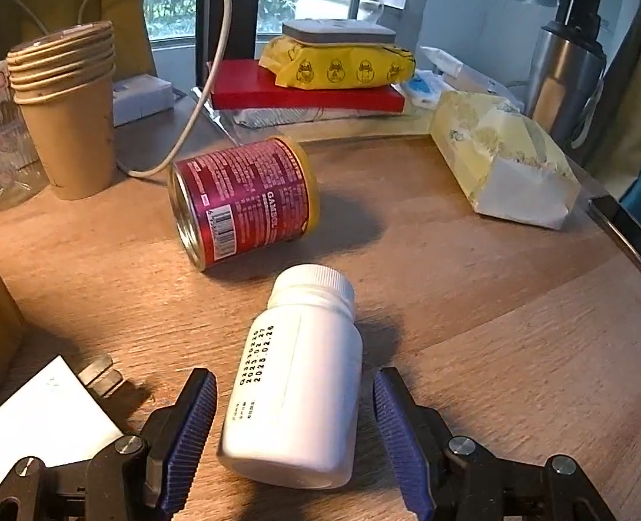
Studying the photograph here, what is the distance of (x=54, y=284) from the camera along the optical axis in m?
0.158

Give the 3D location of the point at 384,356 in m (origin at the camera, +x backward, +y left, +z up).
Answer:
(-0.159, -0.029, -0.043)

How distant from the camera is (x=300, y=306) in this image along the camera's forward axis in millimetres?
122

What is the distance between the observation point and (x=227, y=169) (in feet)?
0.504

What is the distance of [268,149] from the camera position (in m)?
0.166

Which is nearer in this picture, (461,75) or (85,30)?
(85,30)

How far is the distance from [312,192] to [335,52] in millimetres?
182

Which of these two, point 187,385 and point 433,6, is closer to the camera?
point 187,385

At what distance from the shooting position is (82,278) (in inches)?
6.44

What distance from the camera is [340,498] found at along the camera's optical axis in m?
0.111

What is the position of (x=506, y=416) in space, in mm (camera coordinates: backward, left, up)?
(-142, -88, -71)

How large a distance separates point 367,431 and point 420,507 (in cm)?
6.9

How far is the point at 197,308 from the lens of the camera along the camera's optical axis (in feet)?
0.535

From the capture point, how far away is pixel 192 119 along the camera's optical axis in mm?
179

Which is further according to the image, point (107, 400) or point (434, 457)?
point (107, 400)

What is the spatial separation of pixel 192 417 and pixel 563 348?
0.197m

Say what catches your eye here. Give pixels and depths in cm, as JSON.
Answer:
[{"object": "yellow wipes pack", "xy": [335, 66], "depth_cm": 28.3}, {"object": "white charger plug", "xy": [44, 425], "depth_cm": 8.5}, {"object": "red can", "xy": [244, 204], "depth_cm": 15.3}, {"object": "tissue pack", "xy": [506, 172], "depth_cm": 22.0}, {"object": "white pill bottle", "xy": [297, 390], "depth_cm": 9.9}, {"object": "wooden table", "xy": [506, 342], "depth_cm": 17.2}]

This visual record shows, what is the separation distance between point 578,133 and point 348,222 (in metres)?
0.364
